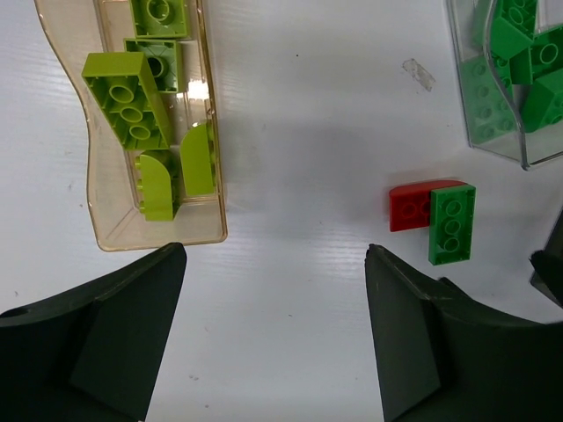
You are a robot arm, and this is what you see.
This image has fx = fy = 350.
1. After a pan to centre the small pale scrap seen at x=420, y=75 that goes twice as far as needed, on which side of centre does the small pale scrap seen at x=420, y=75 end up, left or right?
left
2. Turning the picture 90 degrees anticlockwise into portrait, which half would hold the amber tinted plastic bin seen at x=81, y=26, the top or bottom?
bottom
3. When listing objects in order starting from the image's left edge, does the green brick seen at x=452, y=211 come before or after the gripper?
after
